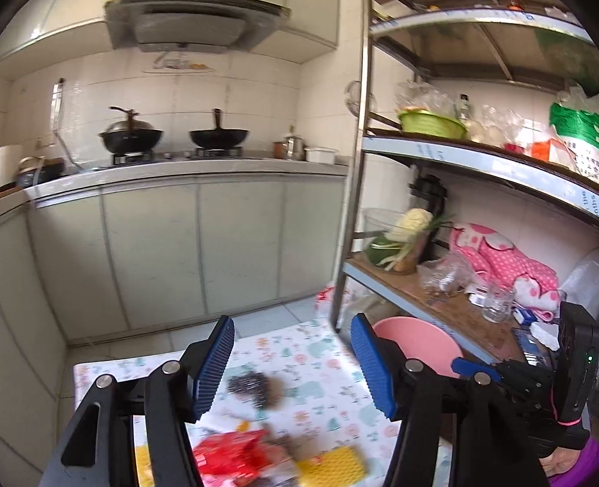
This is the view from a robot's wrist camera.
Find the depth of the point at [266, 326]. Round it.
Approx. 47 inches.
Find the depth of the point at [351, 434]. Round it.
Approx. 10 inches.
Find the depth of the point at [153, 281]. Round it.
Approx. 35 inches.
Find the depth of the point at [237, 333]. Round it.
Approx. 43 inches.
